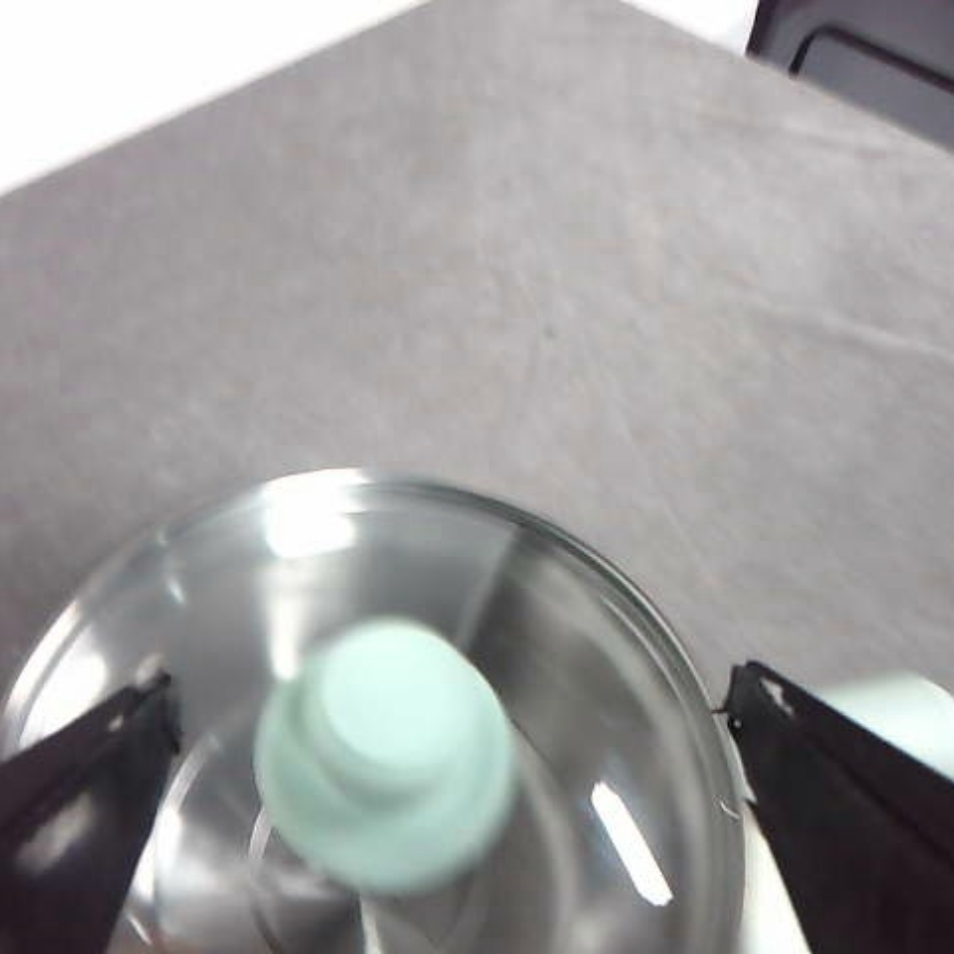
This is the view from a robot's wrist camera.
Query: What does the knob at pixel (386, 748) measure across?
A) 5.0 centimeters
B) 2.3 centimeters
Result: A
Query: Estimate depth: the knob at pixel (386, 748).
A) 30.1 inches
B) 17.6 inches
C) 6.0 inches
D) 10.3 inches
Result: C
